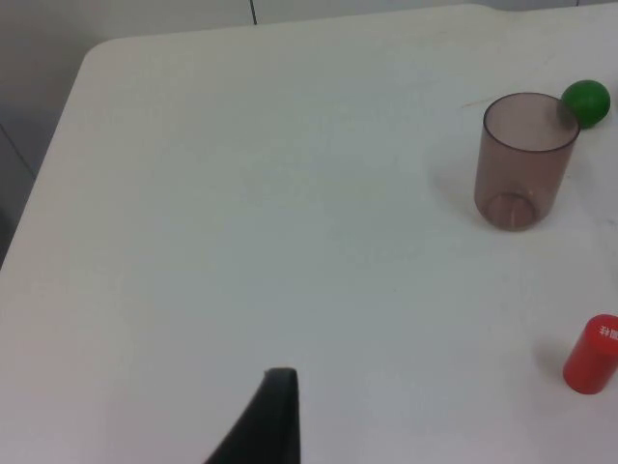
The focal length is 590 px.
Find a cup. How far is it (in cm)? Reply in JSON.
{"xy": [523, 159], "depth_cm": 43.5}
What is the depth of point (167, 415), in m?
0.426
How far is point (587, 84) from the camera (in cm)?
56.4
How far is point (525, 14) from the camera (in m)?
0.726
